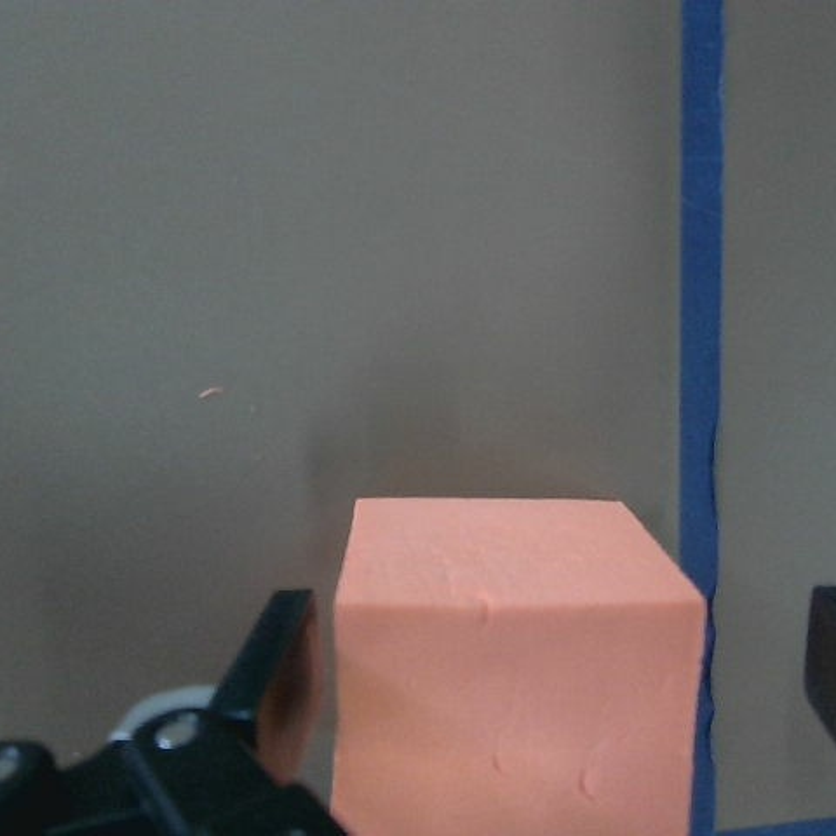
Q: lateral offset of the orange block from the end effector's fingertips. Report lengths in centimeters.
0.8 cm to the left
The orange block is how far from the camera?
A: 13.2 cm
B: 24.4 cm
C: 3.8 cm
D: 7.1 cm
A
